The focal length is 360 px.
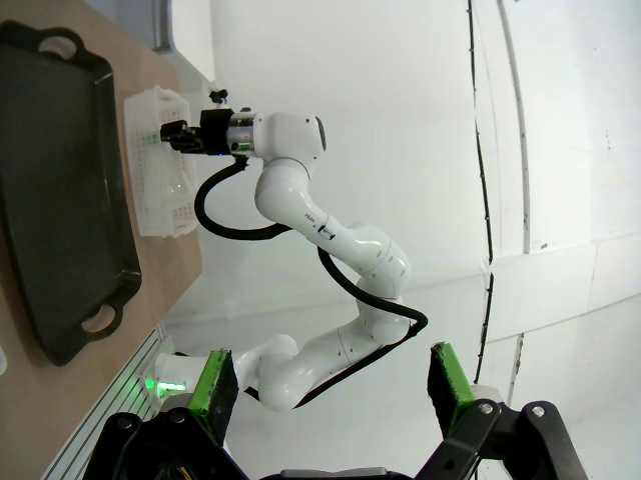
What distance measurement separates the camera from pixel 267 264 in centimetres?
154.0

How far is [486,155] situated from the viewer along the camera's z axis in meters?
1.436

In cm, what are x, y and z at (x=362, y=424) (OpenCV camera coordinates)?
(22.6, 97.0, 178.5)

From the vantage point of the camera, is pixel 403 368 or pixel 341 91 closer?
pixel 341 91

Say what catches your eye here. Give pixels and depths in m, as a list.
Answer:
- tray (61,189): 0.386 m

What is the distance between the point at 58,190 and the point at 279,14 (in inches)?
48.21

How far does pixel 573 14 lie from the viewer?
4.125 ft

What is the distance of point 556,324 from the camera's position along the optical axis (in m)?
1.702

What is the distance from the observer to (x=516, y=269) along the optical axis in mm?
1588

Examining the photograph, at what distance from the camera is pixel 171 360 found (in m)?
0.909

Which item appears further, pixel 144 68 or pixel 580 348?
pixel 580 348

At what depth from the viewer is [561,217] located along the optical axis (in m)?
1.532

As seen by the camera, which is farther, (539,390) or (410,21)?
(539,390)

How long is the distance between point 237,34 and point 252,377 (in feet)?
4.104

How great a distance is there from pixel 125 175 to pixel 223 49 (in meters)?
0.949

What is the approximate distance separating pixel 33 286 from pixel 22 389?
11.7 cm

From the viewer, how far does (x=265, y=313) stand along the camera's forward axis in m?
1.632

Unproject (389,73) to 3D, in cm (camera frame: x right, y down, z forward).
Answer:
(27.6, -68.7, 132.8)
